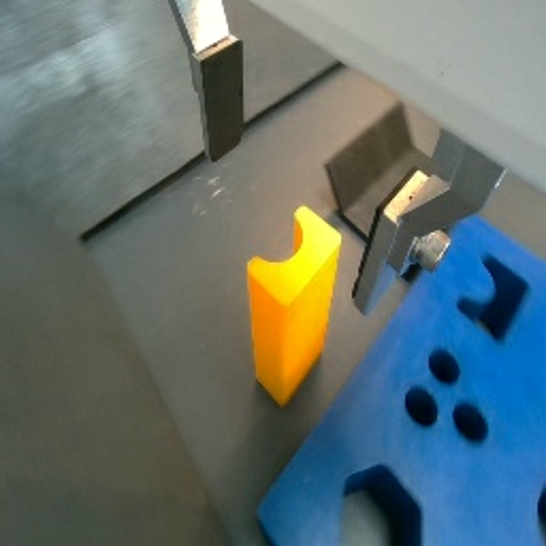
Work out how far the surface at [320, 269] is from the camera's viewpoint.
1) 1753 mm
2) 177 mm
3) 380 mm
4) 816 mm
2)

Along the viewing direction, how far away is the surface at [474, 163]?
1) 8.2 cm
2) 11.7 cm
1)

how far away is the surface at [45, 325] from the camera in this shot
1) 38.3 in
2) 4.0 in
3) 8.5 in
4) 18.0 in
3)

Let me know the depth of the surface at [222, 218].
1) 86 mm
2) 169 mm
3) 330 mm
3)

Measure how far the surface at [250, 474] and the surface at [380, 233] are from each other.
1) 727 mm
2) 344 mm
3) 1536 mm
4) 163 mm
4)

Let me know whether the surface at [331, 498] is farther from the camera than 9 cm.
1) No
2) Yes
2)

